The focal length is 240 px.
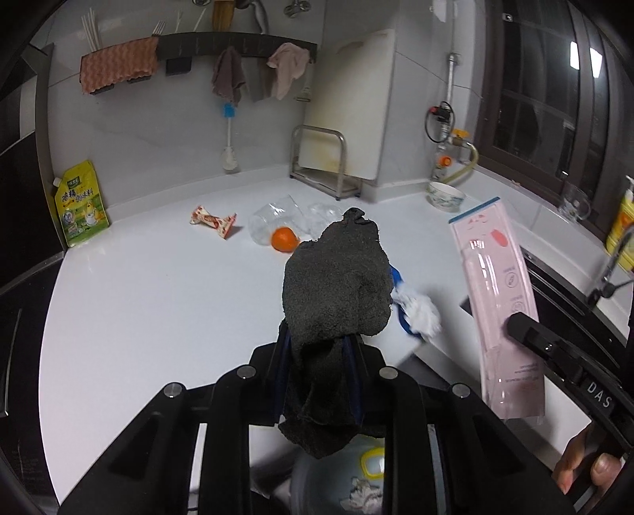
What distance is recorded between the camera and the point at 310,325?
103mm

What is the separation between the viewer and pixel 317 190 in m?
0.63

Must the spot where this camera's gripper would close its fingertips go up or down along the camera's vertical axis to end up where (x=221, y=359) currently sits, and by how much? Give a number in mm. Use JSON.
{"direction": "down", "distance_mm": 62}

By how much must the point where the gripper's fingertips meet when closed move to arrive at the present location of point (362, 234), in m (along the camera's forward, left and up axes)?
(0.012, -0.027, 0.053)

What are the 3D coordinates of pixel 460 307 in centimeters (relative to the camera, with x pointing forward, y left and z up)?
(31.2, -21.2, -6.1)

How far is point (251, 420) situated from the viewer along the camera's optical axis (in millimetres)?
63

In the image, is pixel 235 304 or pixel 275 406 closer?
pixel 275 406

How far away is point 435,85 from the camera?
1.672ft

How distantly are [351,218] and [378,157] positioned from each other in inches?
15.57

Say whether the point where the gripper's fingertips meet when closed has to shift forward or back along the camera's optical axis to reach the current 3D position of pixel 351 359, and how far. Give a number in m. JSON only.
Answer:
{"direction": "back", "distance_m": 0.043}

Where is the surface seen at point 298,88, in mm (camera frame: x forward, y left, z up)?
(520, 50, 470)

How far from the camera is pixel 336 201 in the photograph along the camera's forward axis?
58.0 cm

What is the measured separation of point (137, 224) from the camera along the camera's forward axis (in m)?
0.43

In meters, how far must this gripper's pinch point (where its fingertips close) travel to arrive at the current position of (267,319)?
0.16

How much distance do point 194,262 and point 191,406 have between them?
0.33m

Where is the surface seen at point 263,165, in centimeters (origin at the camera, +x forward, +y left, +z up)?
(64.7, 15.5, 28.8)

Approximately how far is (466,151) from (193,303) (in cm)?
83.3

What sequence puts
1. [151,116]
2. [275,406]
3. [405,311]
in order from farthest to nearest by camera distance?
[151,116] > [405,311] > [275,406]

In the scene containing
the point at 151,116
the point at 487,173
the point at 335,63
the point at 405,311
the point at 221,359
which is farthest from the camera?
the point at 487,173

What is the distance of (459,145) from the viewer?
58.7 centimetres

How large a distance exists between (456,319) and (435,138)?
61.9 centimetres

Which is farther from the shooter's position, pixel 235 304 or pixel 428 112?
pixel 428 112

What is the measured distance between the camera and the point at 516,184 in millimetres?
565

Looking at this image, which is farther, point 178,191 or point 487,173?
point 487,173

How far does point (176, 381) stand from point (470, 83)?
3.218 feet

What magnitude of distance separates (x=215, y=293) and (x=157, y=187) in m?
0.40

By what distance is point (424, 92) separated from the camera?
50.0 cm
